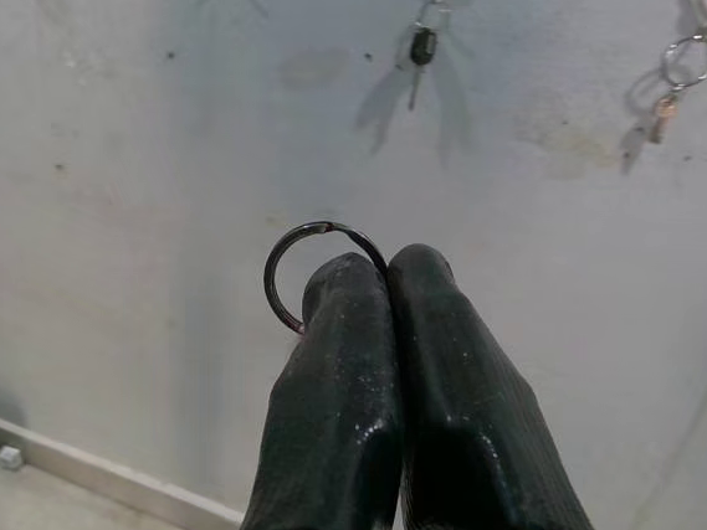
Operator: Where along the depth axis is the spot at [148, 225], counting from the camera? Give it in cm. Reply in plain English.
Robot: The spot at [148, 225] sits 69.8 centimetres from the camera.
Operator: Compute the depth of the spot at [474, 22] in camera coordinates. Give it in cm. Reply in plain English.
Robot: Along the camera's viewing axis, the spot at [474, 22] is 48.6 centimetres out.
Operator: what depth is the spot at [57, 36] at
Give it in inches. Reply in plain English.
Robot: The camera sees the spot at [57, 36] at a depth of 24.5 inches.
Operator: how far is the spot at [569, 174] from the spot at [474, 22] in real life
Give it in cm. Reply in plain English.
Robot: The vector from the spot at [474, 22] to the spot at [569, 174] has a length of 18.0 centimetres.
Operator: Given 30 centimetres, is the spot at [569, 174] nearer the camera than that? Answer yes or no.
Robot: no
